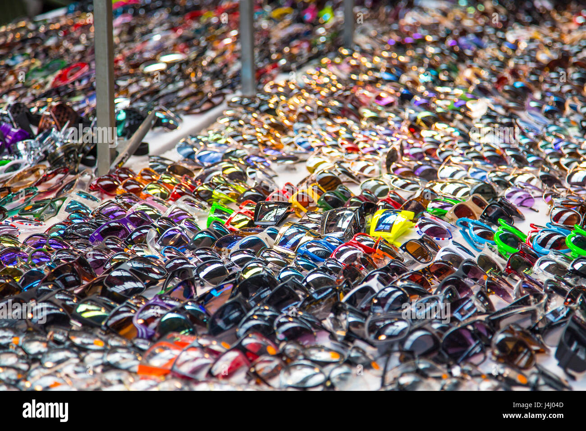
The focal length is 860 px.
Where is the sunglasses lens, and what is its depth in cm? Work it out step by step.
Location: (463, 346)
Edge pixels: (445, 337), (484, 356)
Size in pixels = √((484 - 445)² + (356 - 337)²) = 43 px
Real size ≈ 5.8 cm
Depth = focal length · real size / size in pixels = 860 · 5.8 / 43 = 116.0 cm
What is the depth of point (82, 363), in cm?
111.2
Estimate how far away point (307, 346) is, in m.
1.139
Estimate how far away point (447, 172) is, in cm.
160.0
